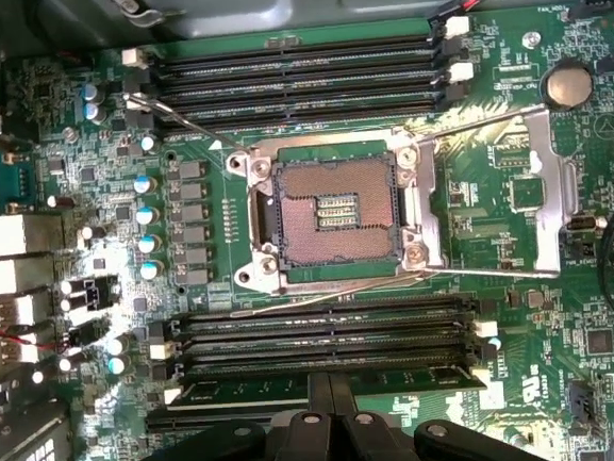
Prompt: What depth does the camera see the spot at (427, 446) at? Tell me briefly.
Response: The depth of the spot at (427, 446) is 0.096 meters.

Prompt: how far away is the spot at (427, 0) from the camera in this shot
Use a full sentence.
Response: Seen from the camera, the spot at (427, 0) lies at a depth of 0.191 meters.

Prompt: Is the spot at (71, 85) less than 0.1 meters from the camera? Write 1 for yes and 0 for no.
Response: 0

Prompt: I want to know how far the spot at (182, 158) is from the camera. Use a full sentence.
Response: The z-distance from the camera to the spot at (182, 158) is 0.207 meters.

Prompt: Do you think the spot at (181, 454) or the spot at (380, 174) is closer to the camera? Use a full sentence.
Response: The spot at (181, 454) and the spot at (380, 174) differ in depth, and the closer of them is the spot at (181, 454).

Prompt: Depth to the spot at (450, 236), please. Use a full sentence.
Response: The range from the camera to the spot at (450, 236) is 0.204 meters.

